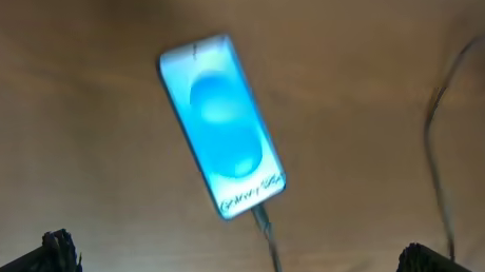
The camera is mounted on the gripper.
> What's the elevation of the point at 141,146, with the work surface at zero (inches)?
roughly 0.0 inches
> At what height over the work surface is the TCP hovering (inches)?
roughly 8.5 inches
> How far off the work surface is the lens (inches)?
roughly 12.1 inches
